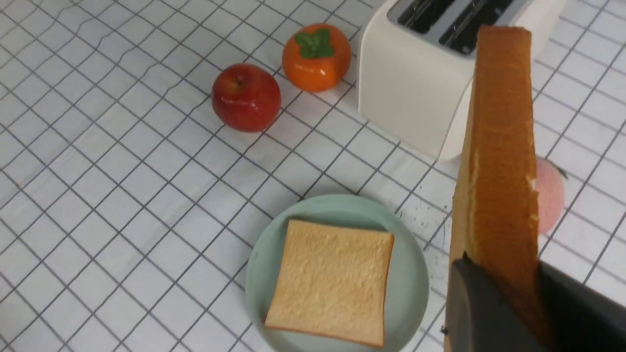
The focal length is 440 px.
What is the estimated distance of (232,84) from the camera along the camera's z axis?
0.514 m

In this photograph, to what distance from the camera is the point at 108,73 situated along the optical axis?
0.657 metres

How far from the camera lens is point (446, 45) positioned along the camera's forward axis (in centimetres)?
38.5

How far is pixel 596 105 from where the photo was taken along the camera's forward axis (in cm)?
52.8

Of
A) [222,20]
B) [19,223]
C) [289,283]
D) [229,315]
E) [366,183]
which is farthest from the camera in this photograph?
[222,20]

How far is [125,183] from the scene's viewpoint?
57.4 cm

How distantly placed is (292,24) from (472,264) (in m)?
0.600

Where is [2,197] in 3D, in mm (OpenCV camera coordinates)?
(-425, 18, 591)

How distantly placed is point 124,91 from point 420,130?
0.432 metres

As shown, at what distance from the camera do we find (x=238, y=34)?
65.2 centimetres

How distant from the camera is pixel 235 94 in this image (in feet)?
1.675

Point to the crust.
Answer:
(501,146)

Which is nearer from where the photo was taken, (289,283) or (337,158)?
(289,283)

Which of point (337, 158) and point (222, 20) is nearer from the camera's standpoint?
point (337, 158)

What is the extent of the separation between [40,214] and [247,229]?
27.8 centimetres

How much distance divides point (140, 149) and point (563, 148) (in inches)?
20.68

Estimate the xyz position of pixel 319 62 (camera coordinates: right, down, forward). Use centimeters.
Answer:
(-0.4, -14.6, 53.1)

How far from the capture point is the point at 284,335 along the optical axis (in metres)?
0.442
